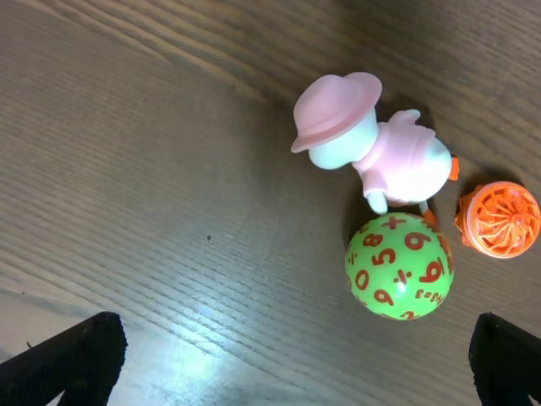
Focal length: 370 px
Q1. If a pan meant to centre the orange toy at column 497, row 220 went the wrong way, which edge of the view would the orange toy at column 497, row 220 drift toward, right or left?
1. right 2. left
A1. 1

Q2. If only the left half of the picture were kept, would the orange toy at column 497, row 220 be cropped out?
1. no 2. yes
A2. 2

